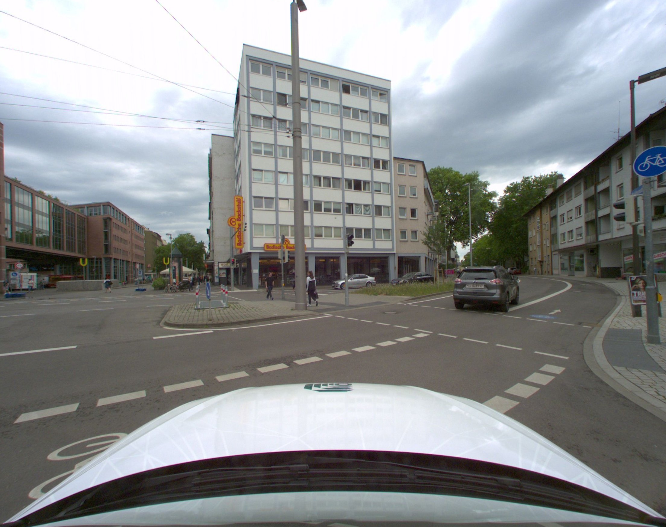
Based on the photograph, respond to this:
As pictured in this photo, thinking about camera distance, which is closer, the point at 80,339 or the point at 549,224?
the point at 80,339

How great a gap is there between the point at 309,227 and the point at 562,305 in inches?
936

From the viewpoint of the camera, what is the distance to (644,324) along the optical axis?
26.2 ft

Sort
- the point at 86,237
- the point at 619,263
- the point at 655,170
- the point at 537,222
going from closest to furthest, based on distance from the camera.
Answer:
the point at 655,170 → the point at 619,263 → the point at 537,222 → the point at 86,237

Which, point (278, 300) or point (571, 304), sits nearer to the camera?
point (571, 304)

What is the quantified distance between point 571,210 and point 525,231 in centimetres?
3613

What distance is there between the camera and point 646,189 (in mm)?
25724

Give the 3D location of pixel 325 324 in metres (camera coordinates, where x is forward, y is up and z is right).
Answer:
(8.91, -1.84, -0.27)

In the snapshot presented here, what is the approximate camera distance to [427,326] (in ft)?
27.4

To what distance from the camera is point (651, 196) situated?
25.2 metres

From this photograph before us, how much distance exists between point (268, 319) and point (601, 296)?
17.2m

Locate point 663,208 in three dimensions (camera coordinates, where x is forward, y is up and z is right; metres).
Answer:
(27.32, 4.83, 29.42)

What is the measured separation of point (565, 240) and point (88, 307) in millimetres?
56681

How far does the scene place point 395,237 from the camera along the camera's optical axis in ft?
121

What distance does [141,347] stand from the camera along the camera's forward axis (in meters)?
6.31

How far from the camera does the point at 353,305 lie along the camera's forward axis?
13.7 meters

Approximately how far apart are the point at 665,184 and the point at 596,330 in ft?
83.6

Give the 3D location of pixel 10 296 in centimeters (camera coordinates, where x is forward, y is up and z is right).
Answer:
(2686, -312, -3086)

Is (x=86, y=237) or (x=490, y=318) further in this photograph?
(x=86, y=237)

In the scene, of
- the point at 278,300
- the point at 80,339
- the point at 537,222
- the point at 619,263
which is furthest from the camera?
the point at 537,222

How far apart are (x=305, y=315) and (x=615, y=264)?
39.0 m

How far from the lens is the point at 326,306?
13.6 metres

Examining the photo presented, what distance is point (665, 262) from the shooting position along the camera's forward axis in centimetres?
2487
